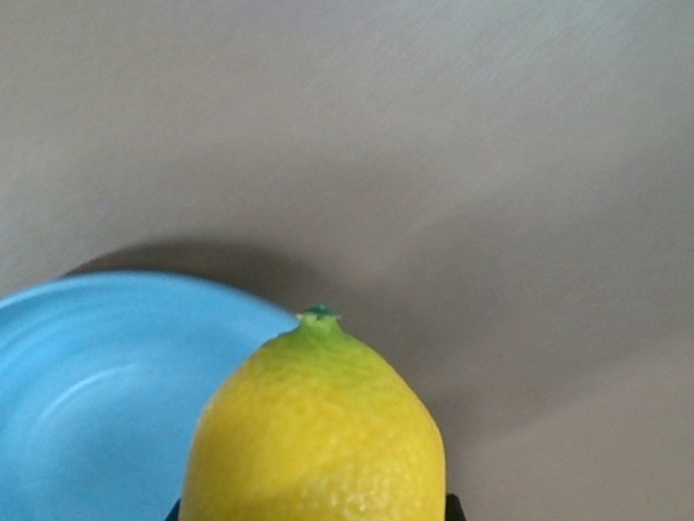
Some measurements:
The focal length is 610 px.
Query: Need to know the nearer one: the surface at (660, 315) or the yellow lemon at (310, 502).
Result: The yellow lemon at (310, 502)
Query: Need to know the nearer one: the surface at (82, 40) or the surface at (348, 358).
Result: The surface at (348, 358)
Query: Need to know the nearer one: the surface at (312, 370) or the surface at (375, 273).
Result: The surface at (312, 370)
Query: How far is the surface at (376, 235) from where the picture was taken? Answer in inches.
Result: 8.6 in
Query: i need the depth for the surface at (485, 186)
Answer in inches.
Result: 8.4 in
